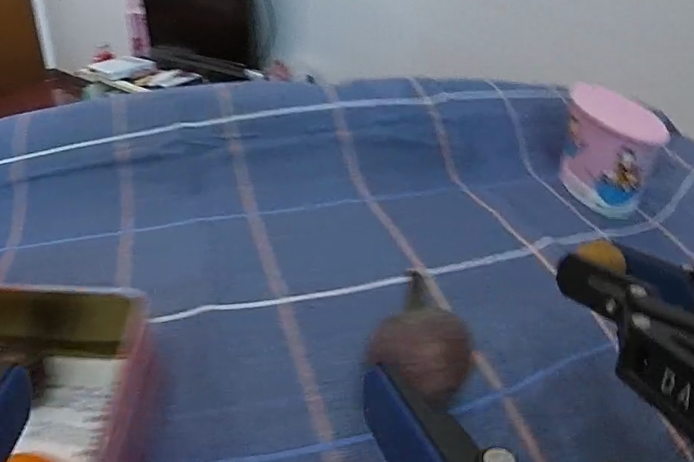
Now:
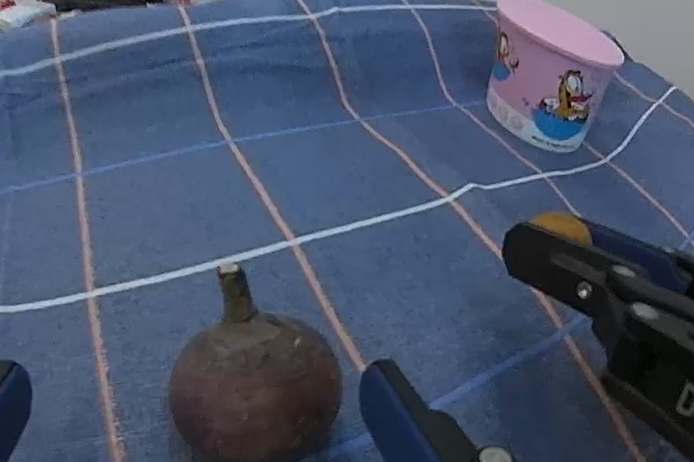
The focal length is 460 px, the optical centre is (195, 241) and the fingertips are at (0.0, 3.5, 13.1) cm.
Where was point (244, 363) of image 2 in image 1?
[428, 329]
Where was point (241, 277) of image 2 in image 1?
[418, 278]
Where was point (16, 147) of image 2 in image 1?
[196, 186]
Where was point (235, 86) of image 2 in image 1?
[371, 154]
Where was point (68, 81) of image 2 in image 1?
[239, 138]
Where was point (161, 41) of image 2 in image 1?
[314, 113]
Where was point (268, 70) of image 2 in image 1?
[397, 143]
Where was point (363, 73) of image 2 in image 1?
[468, 150]
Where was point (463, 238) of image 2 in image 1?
[542, 275]
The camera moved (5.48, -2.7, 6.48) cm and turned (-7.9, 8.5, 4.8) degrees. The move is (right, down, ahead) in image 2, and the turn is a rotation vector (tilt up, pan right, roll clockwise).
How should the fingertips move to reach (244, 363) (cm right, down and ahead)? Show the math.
Same point in image 1: (428, 329)
Lens distortion: noticeable, but triangulation still works here
With the camera's turn undone = (428, 329) rotated by (7.9, -8.5, -4.8) degrees = (349, 246)
Disparity in y = 246 − 363 = -117 px
Pixels from centre = 246 − 241 = 5 px
Depth = (focal length × move down − pixels from centre × move ahead) / disparity = (460 × (-2.7) − 5 × 6.48) / (-117) = (-1242 − 32.4) / (-117) = -1274.4 / (-117) = 10.9 cm
Right of the camera = (x − centre x) × depth / focal length = (244 − 195) × 10.9 / 460 = 1.2 cm
Down from the camera = (y − centre y) × depth / focal length = (363 − 241) × 10.9 / 460 = 2.9 cm
From the fingertips = (right, down, depth) − fingertips = (1.2, 2.9, 10.9) − (0.0, 3.5, 13.1) = (1.2, -0.6, -2.2) cm
Would closing now pinch that exact spot? maybe
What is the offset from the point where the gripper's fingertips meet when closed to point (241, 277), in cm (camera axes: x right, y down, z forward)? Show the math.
Same point in image 1: (418, 278)
Lens distortion: too large to triangulate
Estimated depth ≈ 12.2 cm
Right of the camera = (x − centre x) × depth / focal length = (241 − 195) × 12.2 / 460 = 1.2 cm
Down from the camera = (y − centre y) × depth / focal length = (277 − 241) × 12.2 / 460 = 1.0 cm
From the fingertips = (right, down, depth) − fingertips = (1.2, 1.0, 12.2) − (0.0, 3.5, 13.1) = (1.2, -2.5, -0.9) cm
Would closing now pinch that exact spot? no
